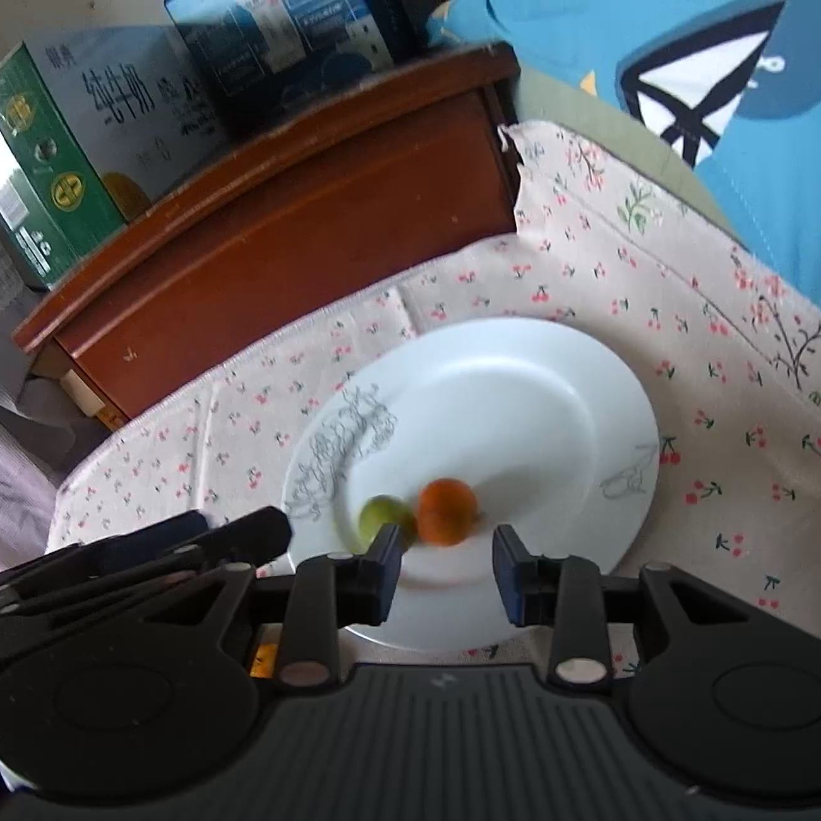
Query: Please determine how far apart the small orange near <446, 506> and the white plate near <530, 412> are. Use millimetres.
Result: They're about 76mm apart.
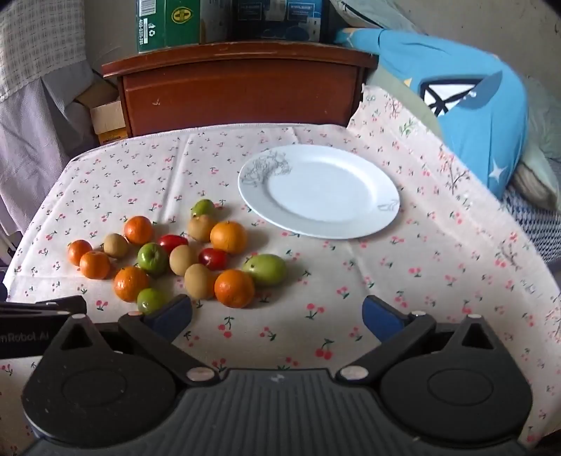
Query: Please determine how far apart the small orange near <234, 288> and the white plate near <322, 192> are. Use millimetres.
Result: They're about 183mm apart.
